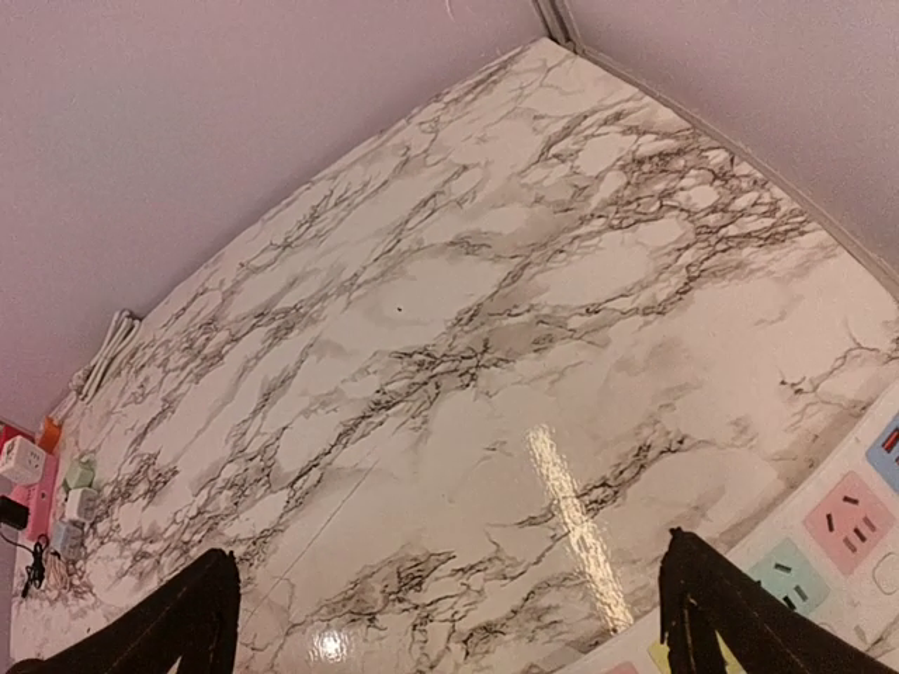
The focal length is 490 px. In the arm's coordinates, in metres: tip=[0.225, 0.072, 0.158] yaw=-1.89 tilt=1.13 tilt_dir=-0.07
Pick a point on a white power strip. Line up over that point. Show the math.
White power strip: at (822, 553)
Spot straight below the gripper: (591, 598)
Offset right in the picture ≈ 0.110 m
Offset up in the picture ≈ -0.007 m (as if seen from straight overhead; perspective puts the point's pixel above the landing spot)
Picture right, in the arm's axes = (cos(yaw), sin(yaw)) = (cos(-1.89), sin(-1.89)) = (-0.314, -0.949)
Picture up, in the arm's axes = (-sin(yaw), cos(yaw)) = (0.949, -0.314)
Move = offset right × picture right + offset up × picture up = 0.110 × (-0.314, -0.949) + (-0.007) × (0.949, -0.314) = (-0.041, -0.102) m
New position = tip + move = (0.225, 0.072) + (-0.041, -0.102) = (0.184, -0.030) m
Length of the move = √((-0.041)² + (-0.102)²) = 0.110 m
Lined up to begin with (within 0.02 m)? 0.110 ≥ 0.02, so no
